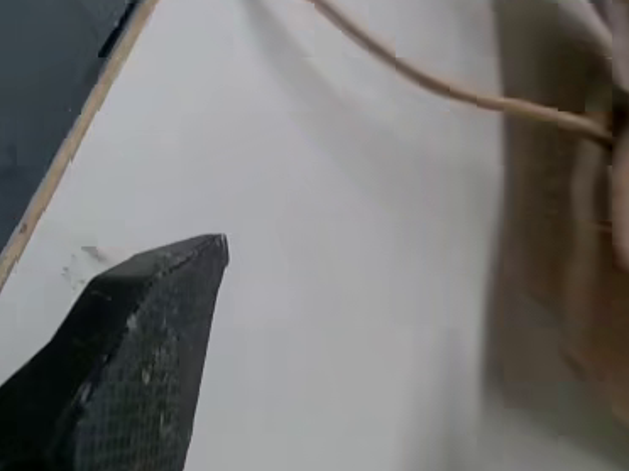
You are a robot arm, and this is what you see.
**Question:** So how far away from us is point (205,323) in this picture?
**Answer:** Approximately 9.4 cm.

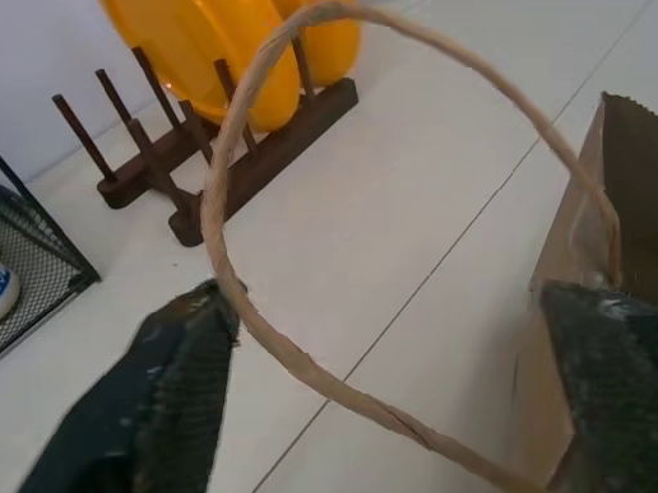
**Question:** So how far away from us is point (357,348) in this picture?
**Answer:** Approximately 27.8 cm.

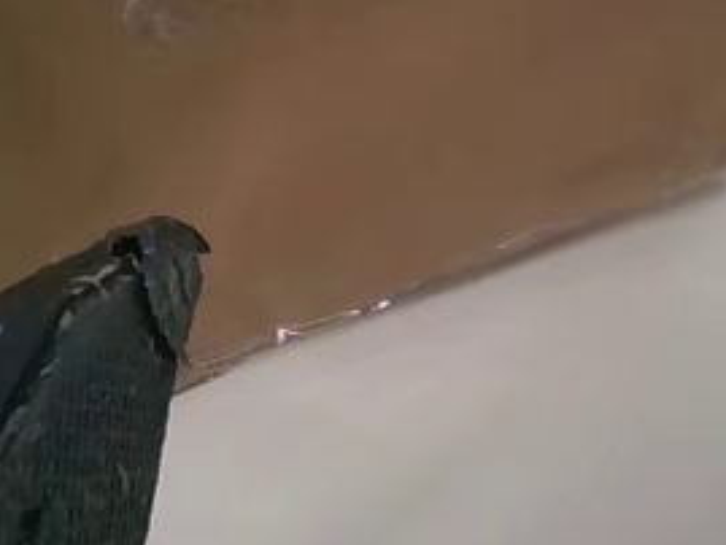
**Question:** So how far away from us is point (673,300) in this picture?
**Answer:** Approximately 27.9 cm.

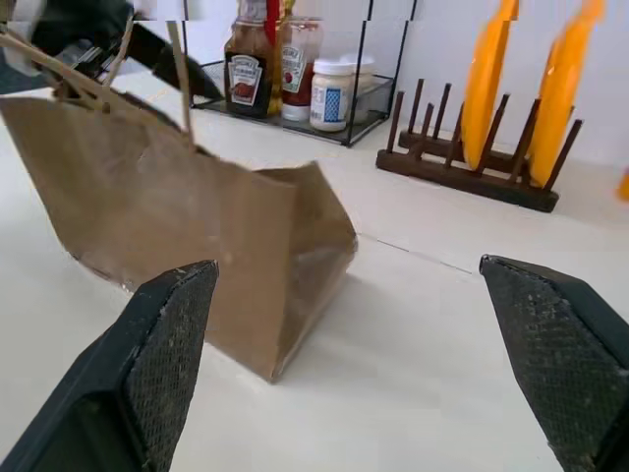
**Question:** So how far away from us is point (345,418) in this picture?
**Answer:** Approximately 21.6 cm.

